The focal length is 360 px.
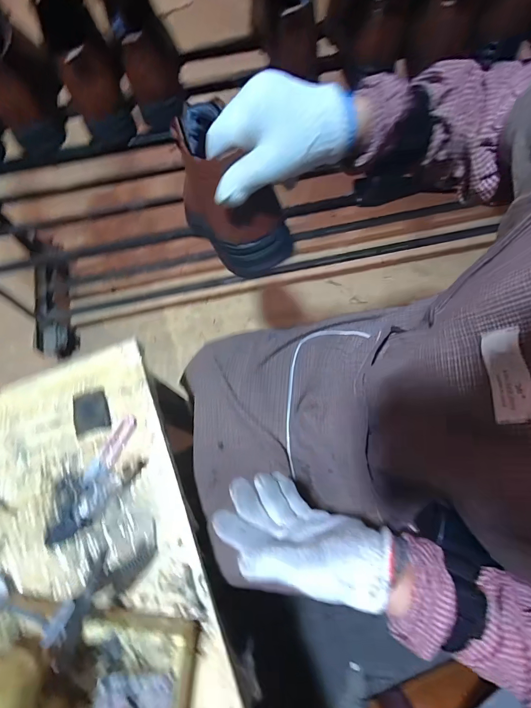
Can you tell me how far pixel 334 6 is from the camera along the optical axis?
644 millimetres

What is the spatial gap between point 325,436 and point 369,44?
693 millimetres

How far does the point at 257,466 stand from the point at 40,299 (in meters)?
0.797

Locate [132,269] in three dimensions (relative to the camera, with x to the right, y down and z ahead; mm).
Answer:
(-398, -252, 1069)

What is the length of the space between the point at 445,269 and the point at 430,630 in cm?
107.5

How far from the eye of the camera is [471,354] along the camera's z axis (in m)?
0.272

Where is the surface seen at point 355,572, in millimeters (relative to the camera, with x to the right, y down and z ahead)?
(70, 169, 276)

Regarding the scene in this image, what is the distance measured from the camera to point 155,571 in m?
0.434

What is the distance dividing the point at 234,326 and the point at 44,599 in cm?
80.3

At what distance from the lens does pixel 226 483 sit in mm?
513

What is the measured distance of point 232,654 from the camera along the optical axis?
1.331 feet

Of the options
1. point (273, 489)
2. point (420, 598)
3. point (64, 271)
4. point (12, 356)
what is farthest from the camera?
point (12, 356)

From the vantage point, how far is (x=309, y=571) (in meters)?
0.275

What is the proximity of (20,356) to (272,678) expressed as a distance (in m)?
1.127

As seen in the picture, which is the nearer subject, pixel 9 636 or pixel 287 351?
pixel 9 636

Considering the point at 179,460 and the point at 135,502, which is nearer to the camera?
the point at 135,502

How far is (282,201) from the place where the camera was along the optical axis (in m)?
0.390

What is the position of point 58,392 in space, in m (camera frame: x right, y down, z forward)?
(-0.294, 0.055, 0.506)

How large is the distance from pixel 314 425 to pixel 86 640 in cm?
35.0

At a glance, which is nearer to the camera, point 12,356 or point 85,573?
point 85,573

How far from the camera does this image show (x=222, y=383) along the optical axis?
55.2 centimetres

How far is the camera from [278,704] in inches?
29.48

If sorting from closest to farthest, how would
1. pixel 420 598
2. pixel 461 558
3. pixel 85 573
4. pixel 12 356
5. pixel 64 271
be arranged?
pixel 420 598
pixel 461 558
pixel 85 573
pixel 64 271
pixel 12 356
